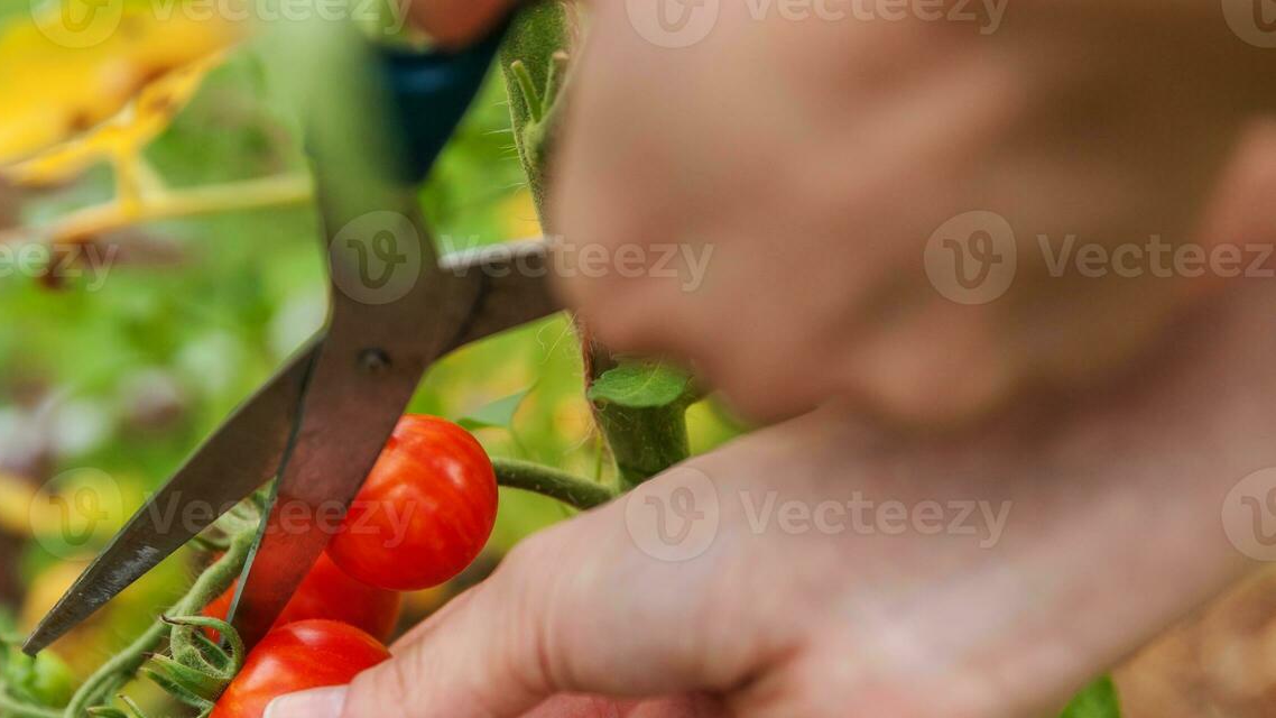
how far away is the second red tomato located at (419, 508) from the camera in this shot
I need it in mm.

300 millimeters

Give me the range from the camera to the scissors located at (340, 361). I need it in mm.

281 millimeters

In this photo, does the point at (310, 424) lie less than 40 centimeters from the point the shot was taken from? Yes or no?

Yes

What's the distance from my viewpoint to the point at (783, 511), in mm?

280 millimeters

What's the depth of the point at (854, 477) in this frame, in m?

0.277 meters

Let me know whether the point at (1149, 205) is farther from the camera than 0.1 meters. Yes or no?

Yes

